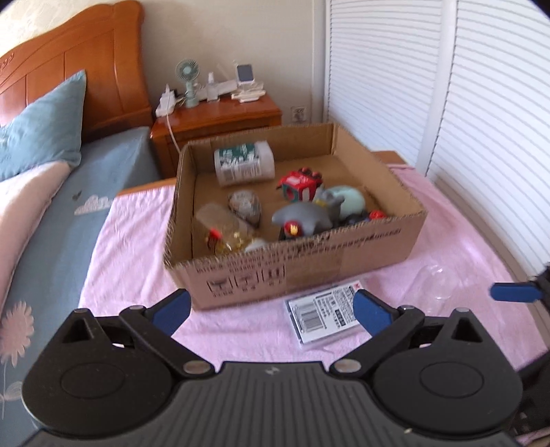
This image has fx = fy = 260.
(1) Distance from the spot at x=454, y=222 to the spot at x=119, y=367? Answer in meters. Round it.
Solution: 0.41 meters or so.
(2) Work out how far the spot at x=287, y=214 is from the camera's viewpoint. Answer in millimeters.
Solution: Close to 251 millimeters.
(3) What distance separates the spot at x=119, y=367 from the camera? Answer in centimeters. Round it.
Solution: It's 5 centimeters away.
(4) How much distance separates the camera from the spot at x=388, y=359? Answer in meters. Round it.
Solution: Maybe 0.06 meters.
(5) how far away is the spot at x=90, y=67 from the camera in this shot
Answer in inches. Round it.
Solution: About 27 inches.
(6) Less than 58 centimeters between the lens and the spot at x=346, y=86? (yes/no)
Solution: no
